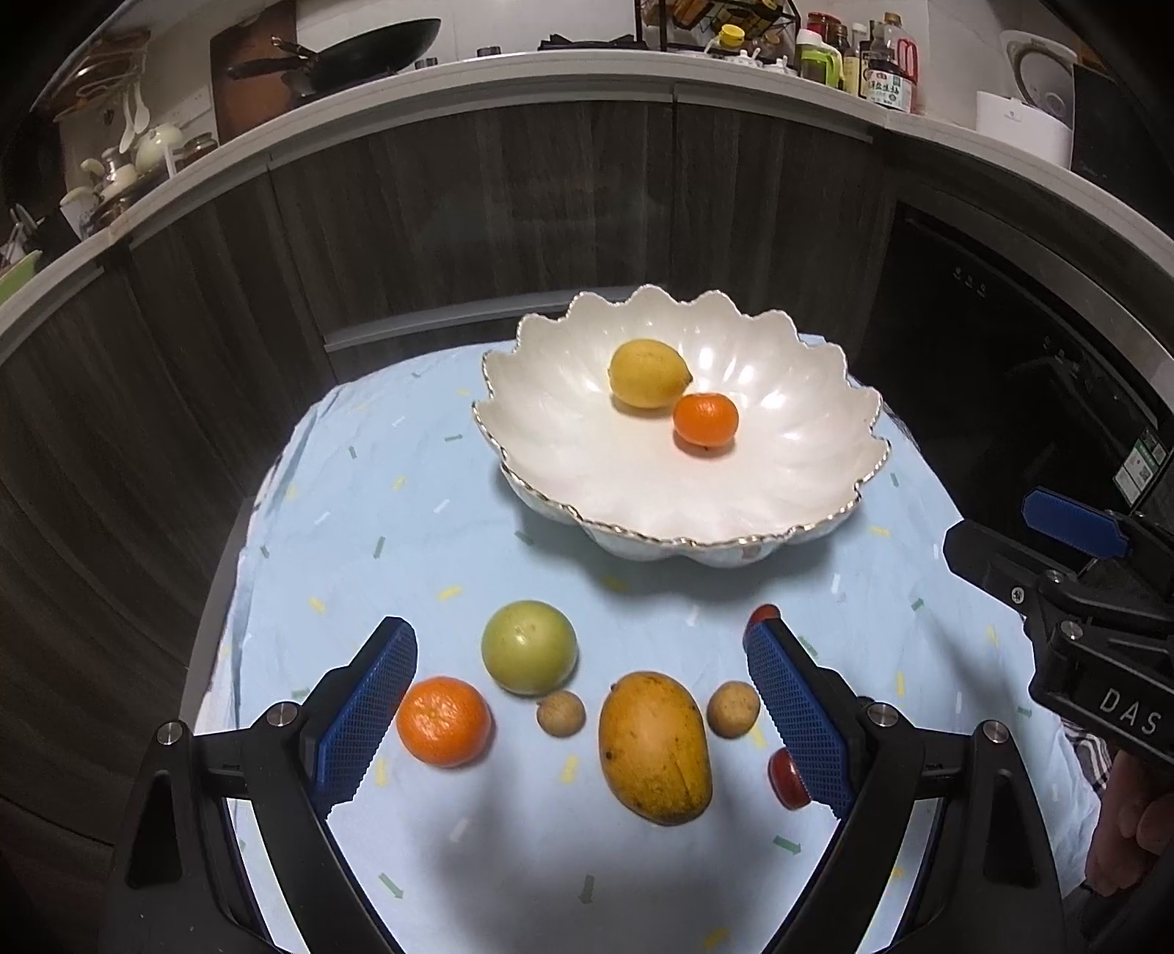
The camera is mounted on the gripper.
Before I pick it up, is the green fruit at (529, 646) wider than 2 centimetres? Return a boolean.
True
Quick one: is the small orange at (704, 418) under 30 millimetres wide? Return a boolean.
False
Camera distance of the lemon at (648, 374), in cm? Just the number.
31.9
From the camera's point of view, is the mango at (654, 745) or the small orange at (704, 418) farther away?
small orange
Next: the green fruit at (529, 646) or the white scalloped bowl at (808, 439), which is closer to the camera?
green fruit
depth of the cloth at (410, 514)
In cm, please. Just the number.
29.9
